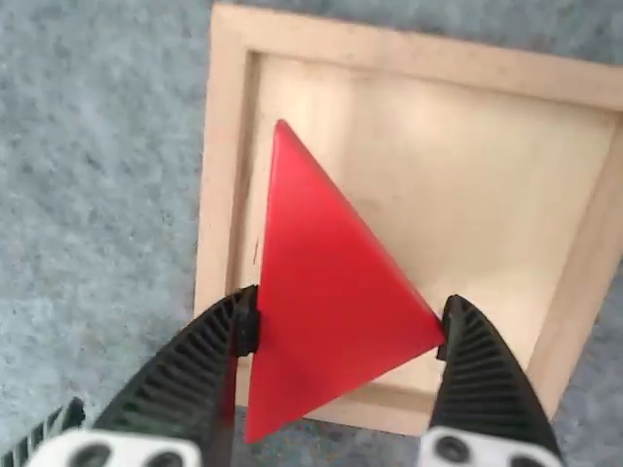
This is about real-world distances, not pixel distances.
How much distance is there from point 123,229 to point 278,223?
73 mm

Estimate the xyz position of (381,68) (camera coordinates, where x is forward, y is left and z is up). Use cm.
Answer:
(11.8, -1.6, 4.4)

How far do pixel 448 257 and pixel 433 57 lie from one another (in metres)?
0.060

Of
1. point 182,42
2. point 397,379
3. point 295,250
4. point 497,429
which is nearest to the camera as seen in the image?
point 497,429

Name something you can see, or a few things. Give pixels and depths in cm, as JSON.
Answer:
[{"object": "large red triangle", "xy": [321, 292], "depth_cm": 11.3}, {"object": "square wooden tray", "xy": [223, 145], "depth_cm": 12.8}]

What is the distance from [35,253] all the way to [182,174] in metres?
0.064

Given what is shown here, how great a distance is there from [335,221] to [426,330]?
0.039 meters

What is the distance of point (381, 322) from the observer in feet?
0.380

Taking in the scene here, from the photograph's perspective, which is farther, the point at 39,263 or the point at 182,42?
the point at 39,263

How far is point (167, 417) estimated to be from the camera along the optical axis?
0.261 ft

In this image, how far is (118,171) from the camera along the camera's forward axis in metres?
0.145

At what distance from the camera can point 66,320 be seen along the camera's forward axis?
0.538 feet

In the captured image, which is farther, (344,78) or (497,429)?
(344,78)

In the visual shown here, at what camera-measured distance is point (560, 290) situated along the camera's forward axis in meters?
0.138

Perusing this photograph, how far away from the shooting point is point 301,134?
5.21 inches

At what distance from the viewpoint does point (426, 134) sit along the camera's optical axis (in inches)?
5.08

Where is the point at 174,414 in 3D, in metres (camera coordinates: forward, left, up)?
(0.080, 0.027, -0.033)

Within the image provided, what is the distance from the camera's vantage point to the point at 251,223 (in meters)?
0.142
